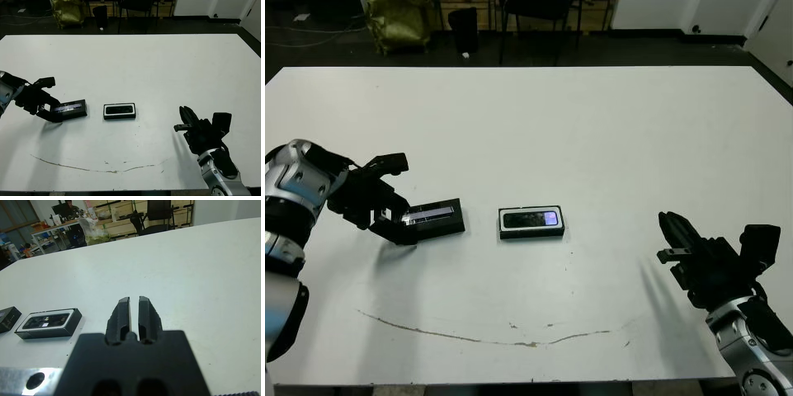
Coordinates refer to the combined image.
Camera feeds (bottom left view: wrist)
The box located at (49,330), length end to end (millimeters)? Roughly is fine. Spell it out. -> one hundred twelve millimetres
